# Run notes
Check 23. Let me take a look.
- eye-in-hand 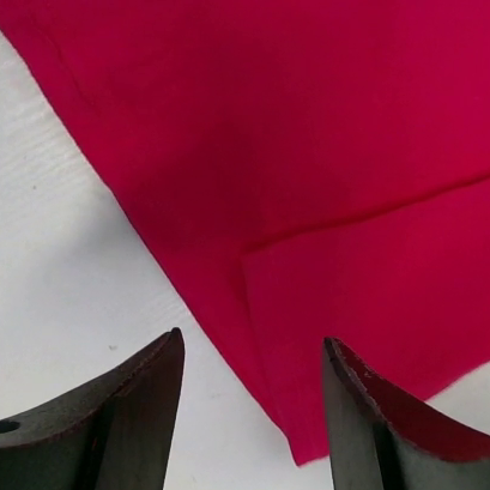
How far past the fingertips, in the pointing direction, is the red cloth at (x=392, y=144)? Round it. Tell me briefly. About 10 centimeters along the axis.
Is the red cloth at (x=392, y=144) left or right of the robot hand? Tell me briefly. Should be right.
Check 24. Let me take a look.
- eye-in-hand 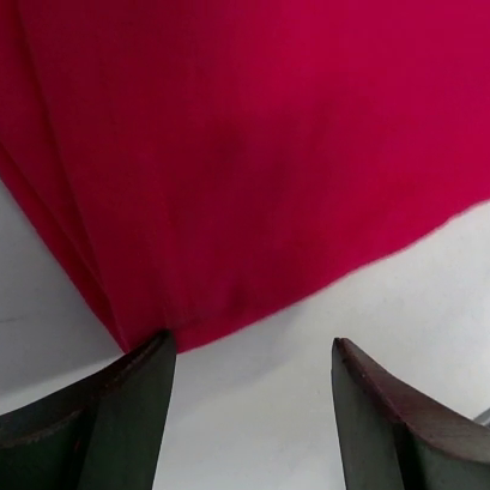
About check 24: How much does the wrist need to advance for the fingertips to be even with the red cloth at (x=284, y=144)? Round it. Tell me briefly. 3 centimeters more.
